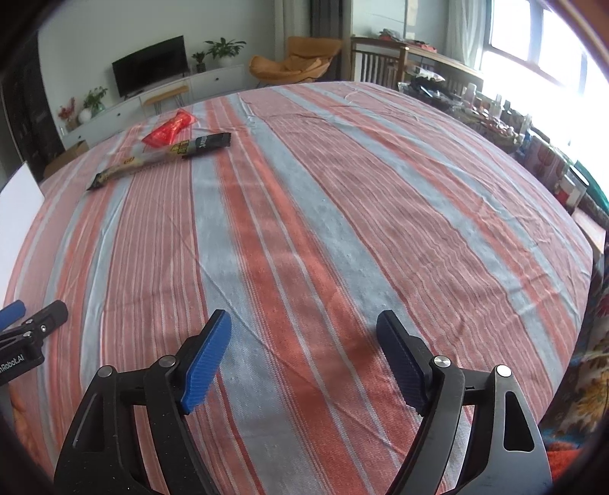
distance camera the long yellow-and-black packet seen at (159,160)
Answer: 237 millimetres
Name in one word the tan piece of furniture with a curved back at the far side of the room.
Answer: Armchair
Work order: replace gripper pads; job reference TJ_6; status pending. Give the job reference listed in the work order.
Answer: TJ_6
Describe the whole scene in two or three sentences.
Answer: A gripper with blue pads is held over a table or similar surface covered in red, pink and pale blue striped cloth, with a shiny red packet and a long yellowish-and-black packet near the far left. Behind it is a room with a black screen on a low white cabinet, potted plants and a tan armchair. Bright windows and a cluttered surface are on the right.
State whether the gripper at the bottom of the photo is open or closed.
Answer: The gripper is open.
